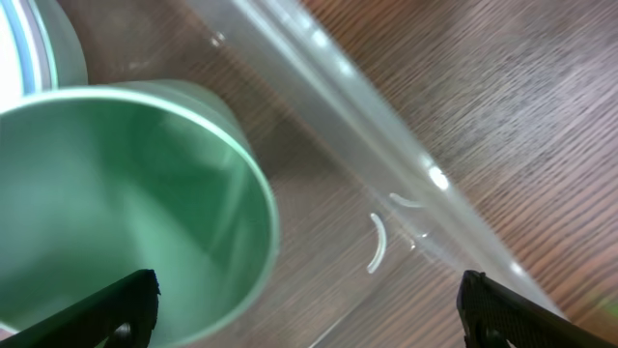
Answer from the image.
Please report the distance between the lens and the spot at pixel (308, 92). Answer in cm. The camera is 16 cm from the spot at pixel (308, 92).
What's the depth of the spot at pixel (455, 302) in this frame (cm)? Maybe 21 cm.
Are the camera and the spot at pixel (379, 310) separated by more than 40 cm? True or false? false
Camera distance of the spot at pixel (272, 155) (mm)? The camera is 163 mm from the spot at pixel (272, 155).
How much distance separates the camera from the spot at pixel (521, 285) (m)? Roughly 0.22 m from the viewpoint.
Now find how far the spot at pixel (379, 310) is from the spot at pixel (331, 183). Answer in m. The distance is about 0.09 m.
